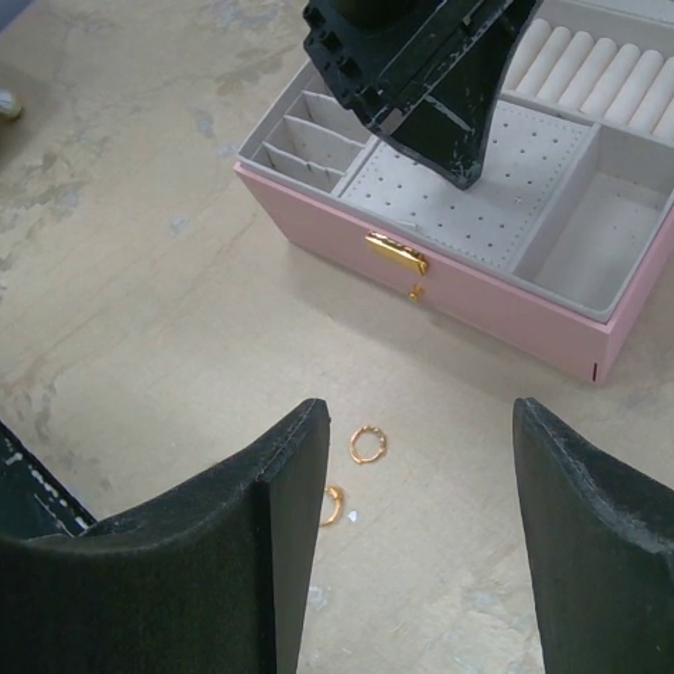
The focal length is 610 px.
Operator: Looking at the gripper, is the pink quilted rectangular box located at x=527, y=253 off to its left or its right?
Robot: Right.
Operator: Question for the scene: gripper goes 3 inches ahead in its facing direction — is the pink quilted rectangular box still beyond it? Yes or no?
Robot: Yes.
